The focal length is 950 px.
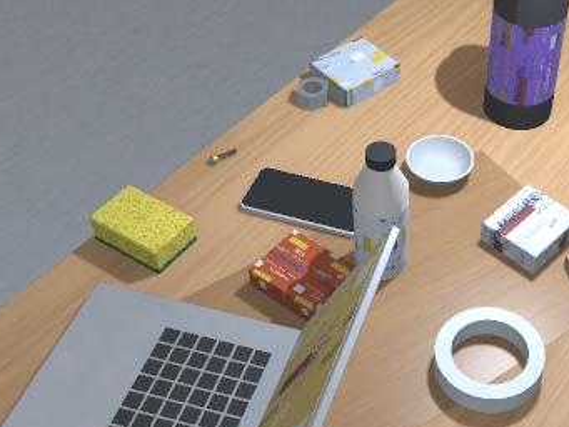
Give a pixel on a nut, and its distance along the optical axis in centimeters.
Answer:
(312,92), 122.9 centimeters

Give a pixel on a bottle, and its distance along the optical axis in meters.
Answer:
[529,10], 1.029 meters

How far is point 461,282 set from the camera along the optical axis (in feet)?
3.27

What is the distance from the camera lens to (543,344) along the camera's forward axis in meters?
0.91

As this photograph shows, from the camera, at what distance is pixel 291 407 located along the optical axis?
78.2 cm

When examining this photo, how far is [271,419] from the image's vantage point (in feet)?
2.76

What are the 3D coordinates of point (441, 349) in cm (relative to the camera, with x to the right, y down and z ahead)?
(15.1, 13.2, 91.3)

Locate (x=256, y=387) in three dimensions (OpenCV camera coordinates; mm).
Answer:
(-25, 164, 917)

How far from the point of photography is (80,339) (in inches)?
38.37

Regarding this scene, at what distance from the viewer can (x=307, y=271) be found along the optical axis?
0.99 m

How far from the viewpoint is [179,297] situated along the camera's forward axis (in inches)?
40.01

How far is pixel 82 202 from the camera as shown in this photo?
2431mm
